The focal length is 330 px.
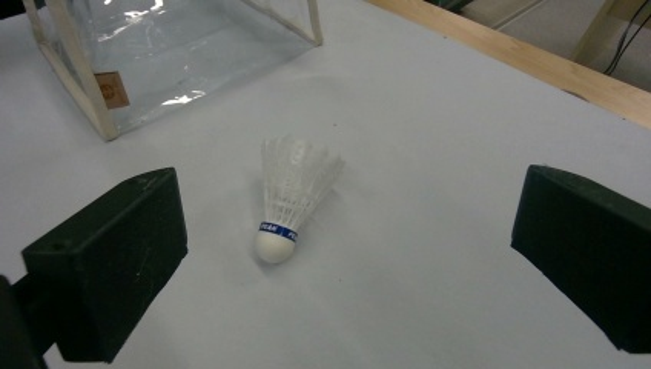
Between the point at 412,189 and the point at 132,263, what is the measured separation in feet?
0.739

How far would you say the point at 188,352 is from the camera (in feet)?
0.633

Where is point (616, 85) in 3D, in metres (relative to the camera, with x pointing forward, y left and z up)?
(0.373, -0.328, 0.111)

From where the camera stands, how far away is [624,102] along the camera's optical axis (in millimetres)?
352

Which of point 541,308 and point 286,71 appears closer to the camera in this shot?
point 541,308

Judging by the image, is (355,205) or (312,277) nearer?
(312,277)

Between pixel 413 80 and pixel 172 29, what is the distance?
29.9 cm

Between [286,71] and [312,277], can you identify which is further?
[286,71]

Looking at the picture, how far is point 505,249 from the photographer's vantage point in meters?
0.232

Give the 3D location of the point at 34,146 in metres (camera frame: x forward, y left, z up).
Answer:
(0.292, 0.256, 0.033)

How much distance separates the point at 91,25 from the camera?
0.417 metres

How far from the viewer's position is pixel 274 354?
19.3cm

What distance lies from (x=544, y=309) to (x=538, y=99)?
21.9 cm

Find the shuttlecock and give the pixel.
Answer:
[287,202]

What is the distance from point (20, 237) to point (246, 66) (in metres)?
0.247

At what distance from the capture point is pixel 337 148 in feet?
0.954

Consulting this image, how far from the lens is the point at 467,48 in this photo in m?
0.386

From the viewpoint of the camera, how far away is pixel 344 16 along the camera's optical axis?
0.431m

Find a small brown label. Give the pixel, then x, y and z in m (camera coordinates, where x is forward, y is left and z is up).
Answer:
(108,86), at (0.271, 0.177, 0.080)
